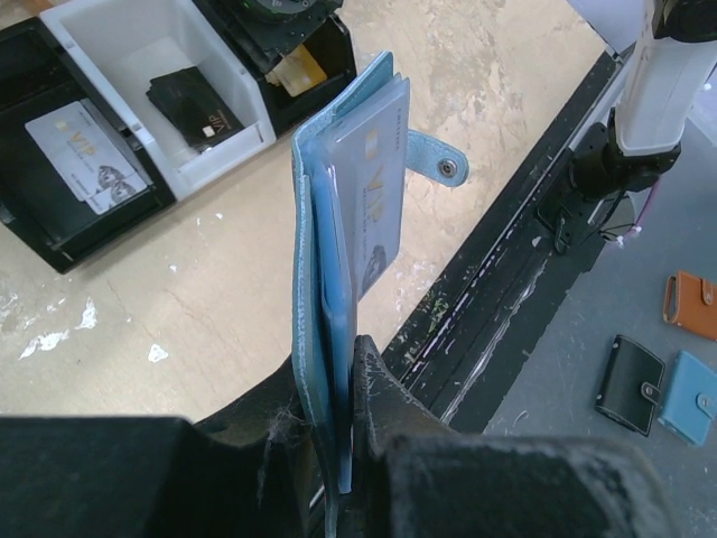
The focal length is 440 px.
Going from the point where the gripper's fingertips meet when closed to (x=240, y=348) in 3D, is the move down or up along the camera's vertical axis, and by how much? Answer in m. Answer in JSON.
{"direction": "down", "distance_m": 0.052}

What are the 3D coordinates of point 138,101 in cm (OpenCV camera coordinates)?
(-23.8, -18.1, 45.5)

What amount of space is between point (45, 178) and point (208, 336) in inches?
8.47

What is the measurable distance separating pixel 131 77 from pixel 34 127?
0.106m

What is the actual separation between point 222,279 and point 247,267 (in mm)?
28

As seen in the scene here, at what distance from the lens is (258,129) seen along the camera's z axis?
44.0 cm

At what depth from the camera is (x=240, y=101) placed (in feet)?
1.431

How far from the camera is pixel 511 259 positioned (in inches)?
21.98

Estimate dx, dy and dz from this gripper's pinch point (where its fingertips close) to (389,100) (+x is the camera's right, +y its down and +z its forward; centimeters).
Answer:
(1.7, -8.8, 1.2)

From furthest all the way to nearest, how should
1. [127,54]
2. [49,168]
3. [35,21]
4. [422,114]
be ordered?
1. [422,114]
2. [127,54]
3. [49,168]
4. [35,21]

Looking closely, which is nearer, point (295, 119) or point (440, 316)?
point (295, 119)

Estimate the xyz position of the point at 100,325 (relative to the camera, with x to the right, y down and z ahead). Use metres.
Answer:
(-0.250, 0.050, 0.409)

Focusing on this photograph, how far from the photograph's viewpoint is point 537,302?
0.553 metres

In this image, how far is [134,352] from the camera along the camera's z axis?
0.414 metres

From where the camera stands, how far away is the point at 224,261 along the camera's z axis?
45.4 centimetres

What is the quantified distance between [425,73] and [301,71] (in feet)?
0.557

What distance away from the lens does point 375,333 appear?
0.489 meters

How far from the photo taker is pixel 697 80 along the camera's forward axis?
0.355m

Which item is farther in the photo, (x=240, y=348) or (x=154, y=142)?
(x=240, y=348)

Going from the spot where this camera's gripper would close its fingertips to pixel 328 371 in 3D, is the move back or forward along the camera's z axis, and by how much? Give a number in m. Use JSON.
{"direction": "back", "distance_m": 0.044}

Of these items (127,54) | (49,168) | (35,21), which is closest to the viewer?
(35,21)

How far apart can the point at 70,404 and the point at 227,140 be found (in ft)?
0.937

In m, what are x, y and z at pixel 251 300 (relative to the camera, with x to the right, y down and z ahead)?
(-0.118, 0.029, 0.455)

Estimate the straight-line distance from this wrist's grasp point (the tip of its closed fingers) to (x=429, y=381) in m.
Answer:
0.370

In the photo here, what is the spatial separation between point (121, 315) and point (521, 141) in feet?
1.762

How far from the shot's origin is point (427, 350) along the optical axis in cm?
50.3

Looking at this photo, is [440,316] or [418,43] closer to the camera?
[440,316]
